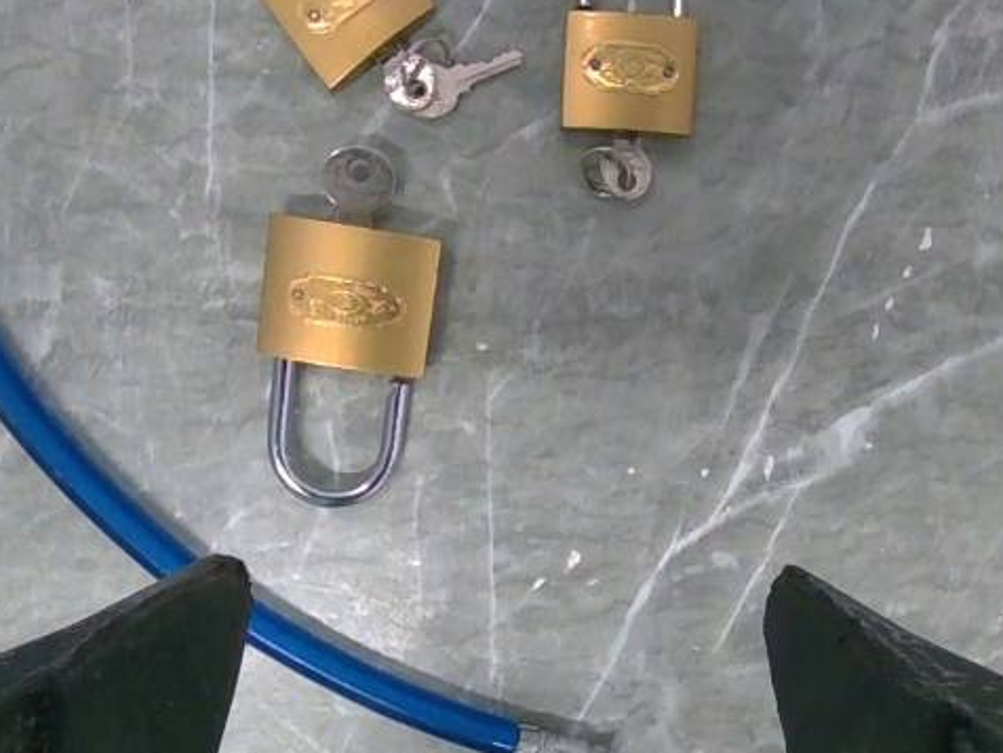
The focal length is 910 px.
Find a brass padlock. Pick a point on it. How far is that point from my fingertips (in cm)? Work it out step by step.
Where the fingertips would meet: pixel (503, 577), depth ≈ 14.9 cm
Brass padlock: pixel (348, 296), depth ≈ 25.2 cm
Ahead = object depth − fingertip depth = 25.2 − 14.9 = 10.3 cm
Right of the fingertips ≈ -4.7 cm
Down from the fingertips ≈ -6.5 cm
Total distance = √(ahead² + right² + down²) = √(10.3² + (-4.7)² + (-6.5)²) = 13.1 cm
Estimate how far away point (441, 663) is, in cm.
29.1
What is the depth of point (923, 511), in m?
0.290
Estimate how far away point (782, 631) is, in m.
0.139
